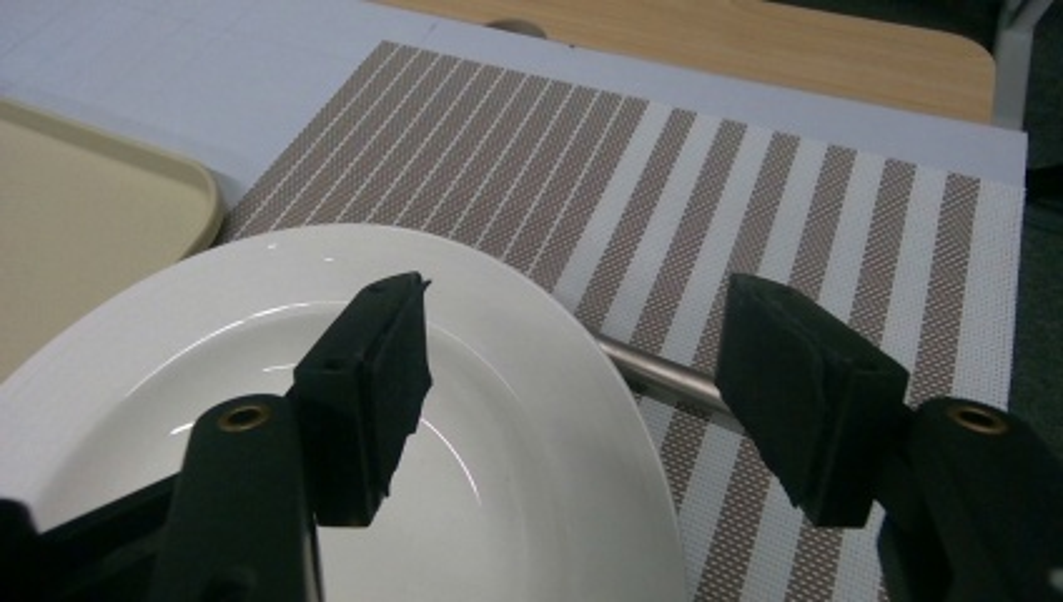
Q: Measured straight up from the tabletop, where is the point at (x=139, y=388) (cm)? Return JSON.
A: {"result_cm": 2.5}
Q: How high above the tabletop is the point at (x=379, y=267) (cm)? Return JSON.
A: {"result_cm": 3.2}
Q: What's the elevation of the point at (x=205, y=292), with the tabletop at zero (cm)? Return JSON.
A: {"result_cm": 3.2}
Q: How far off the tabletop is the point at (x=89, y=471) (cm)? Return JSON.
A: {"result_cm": 2.1}
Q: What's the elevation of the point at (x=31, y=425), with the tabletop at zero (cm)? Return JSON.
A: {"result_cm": 3.1}
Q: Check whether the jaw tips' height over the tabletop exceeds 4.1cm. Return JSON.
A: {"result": true}
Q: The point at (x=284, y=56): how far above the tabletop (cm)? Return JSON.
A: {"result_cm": 0.0}
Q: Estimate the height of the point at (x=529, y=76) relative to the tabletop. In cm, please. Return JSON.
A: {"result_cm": 0.0}
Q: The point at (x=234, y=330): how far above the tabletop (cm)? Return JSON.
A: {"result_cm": 2.5}
